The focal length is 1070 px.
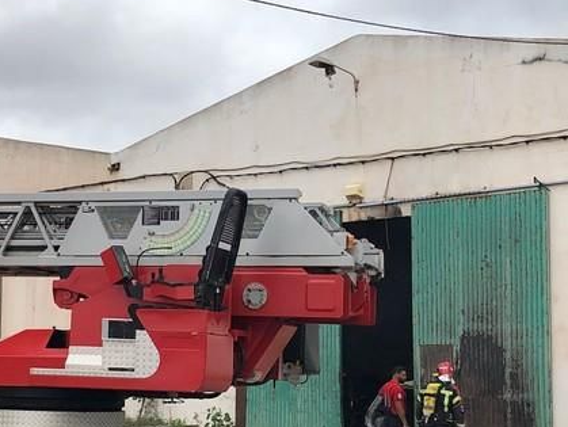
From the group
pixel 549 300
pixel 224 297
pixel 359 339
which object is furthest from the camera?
pixel 359 339

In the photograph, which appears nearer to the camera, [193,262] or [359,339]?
[193,262]

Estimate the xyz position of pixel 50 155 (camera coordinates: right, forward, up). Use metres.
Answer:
(-4.69, 21.31, 1.18)

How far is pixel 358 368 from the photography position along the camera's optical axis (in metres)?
20.5

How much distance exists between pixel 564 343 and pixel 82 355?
9.63 metres

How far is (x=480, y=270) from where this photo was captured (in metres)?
16.3

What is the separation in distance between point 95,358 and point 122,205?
1.14 meters

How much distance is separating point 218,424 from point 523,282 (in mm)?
6318

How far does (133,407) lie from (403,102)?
24.5 ft

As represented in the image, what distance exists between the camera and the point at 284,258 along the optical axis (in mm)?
7596

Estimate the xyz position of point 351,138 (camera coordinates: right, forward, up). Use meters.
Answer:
(1.11, 17.78, 1.23)

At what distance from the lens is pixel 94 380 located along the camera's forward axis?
730 cm

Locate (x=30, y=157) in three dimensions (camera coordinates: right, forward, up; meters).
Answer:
(-5.16, 21.57, 1.14)

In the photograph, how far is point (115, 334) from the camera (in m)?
7.34

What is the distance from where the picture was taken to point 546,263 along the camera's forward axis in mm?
15610

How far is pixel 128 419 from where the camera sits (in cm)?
1912

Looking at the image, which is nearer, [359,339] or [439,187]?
[439,187]

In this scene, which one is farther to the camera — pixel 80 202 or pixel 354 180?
pixel 354 180

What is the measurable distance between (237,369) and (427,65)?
10130 millimetres

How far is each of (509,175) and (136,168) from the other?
7405mm

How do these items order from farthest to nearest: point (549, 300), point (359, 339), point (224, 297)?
point (359, 339) → point (549, 300) → point (224, 297)

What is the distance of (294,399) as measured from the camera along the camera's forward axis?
18301 mm

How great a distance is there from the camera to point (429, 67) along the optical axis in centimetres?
1696
